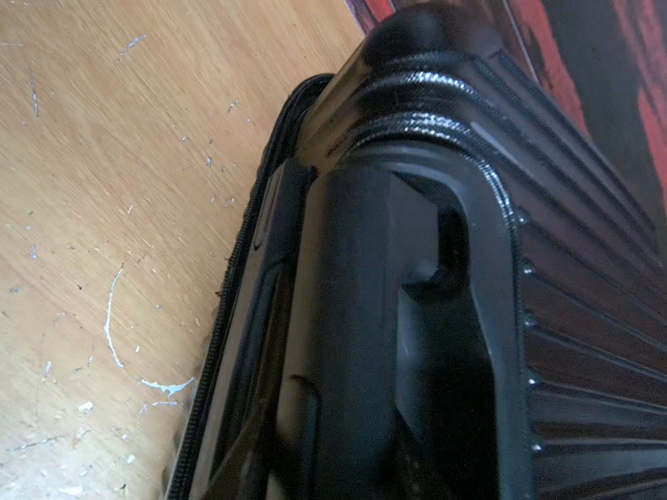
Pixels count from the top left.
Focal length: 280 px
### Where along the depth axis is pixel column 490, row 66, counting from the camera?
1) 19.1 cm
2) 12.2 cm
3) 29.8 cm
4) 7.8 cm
2) 12.2 cm

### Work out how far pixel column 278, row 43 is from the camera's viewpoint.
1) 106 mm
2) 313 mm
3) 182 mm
2) 313 mm

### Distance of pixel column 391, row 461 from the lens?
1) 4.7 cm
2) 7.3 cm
2) 7.3 cm

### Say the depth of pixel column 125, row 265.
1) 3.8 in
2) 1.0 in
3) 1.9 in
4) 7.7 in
4) 7.7 in

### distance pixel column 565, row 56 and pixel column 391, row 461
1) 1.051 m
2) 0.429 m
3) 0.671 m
2) 0.429 m

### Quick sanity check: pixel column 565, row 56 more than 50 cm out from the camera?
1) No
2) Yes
1) No

